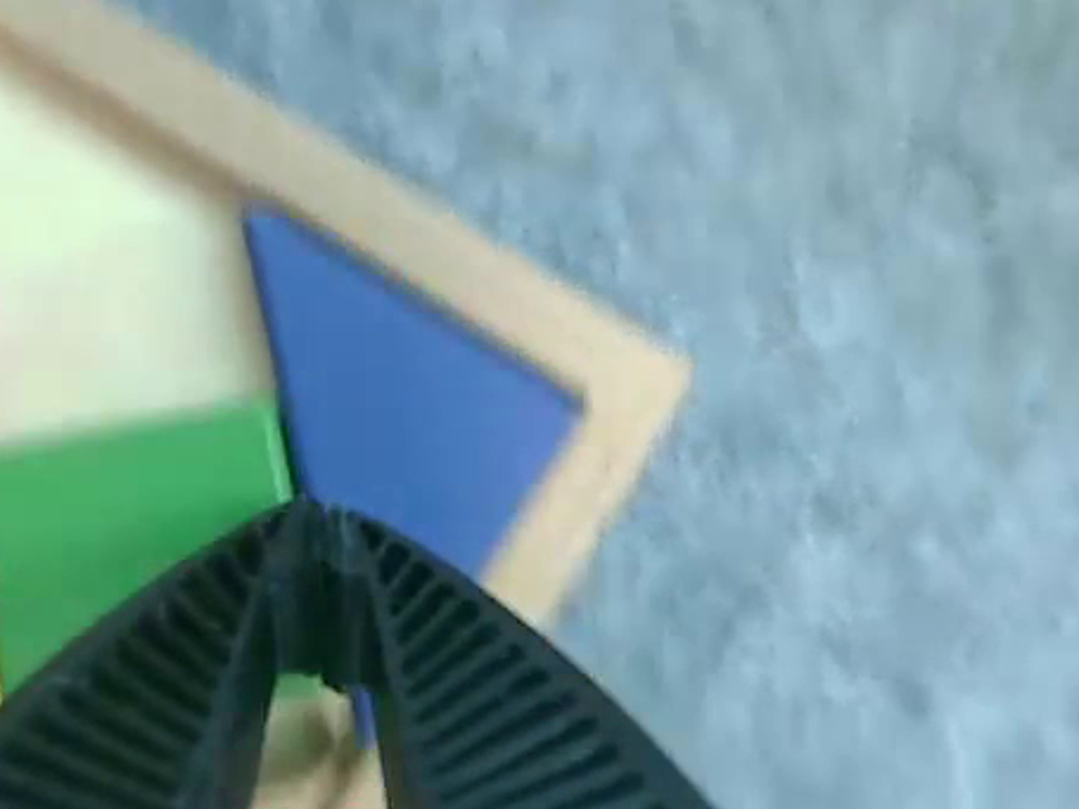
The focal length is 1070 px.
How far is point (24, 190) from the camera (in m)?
0.129
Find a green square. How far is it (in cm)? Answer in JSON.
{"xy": [84, 516], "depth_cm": 12.0}
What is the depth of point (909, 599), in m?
0.139
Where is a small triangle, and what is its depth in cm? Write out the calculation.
Pixel: (420, 428)
Edges: (303, 487), (423, 299)
Span in pixels = sqrt((423 - 303)**2 + (487 - 299)**2) = 223 px
Actual span ~ 2.6 cm
Depth = focal length * actual span / span in pixels = 1070 * 2.6 / 223 = 12.5 cm
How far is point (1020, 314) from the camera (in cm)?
14.2
